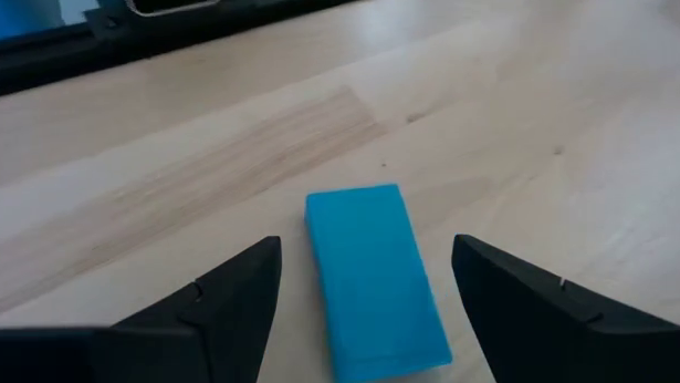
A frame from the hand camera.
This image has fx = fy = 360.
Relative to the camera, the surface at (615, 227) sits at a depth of 0.16m.
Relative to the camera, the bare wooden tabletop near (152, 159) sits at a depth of 0.14m.
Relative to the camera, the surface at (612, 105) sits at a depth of 0.21m.
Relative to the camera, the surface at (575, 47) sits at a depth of 0.24m.
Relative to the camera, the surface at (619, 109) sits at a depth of 0.21m.
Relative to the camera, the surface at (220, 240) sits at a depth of 0.13m.
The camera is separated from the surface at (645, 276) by 0.15m.
